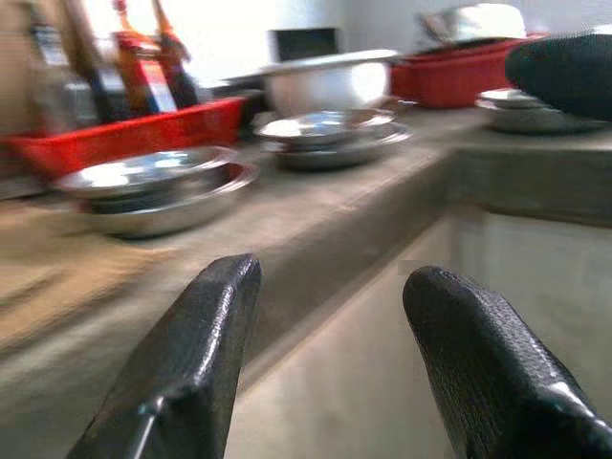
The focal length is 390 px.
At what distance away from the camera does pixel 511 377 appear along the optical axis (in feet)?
0.192

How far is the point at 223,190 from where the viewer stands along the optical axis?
1.142 feet

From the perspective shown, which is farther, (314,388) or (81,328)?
(314,388)

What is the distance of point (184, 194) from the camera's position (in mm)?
340

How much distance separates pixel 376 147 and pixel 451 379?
393 mm

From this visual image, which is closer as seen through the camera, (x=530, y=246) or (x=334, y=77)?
(x=530, y=246)

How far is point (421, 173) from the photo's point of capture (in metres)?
0.436

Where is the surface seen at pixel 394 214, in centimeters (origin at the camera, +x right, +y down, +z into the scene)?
(9.2, -1.6, 40.9)

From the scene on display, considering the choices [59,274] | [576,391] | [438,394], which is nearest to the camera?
[576,391]

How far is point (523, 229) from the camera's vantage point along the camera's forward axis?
0.492 meters

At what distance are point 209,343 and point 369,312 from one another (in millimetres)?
369

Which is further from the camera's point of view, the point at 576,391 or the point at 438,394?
the point at 438,394

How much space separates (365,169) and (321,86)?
0.255 metres

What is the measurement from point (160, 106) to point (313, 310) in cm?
42.4

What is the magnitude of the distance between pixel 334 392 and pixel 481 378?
1.181ft

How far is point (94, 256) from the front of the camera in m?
0.294

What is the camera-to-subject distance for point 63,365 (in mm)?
196

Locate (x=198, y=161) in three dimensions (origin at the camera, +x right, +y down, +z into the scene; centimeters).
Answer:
(-12.0, -7.5, 42.7)

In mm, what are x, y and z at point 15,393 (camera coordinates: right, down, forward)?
(-137, 77, 183)

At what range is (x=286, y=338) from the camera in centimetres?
31.9

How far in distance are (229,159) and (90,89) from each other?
0.298 metres

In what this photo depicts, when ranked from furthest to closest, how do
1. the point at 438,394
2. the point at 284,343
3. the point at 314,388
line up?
the point at 314,388, the point at 284,343, the point at 438,394

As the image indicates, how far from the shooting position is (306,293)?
32.7 cm
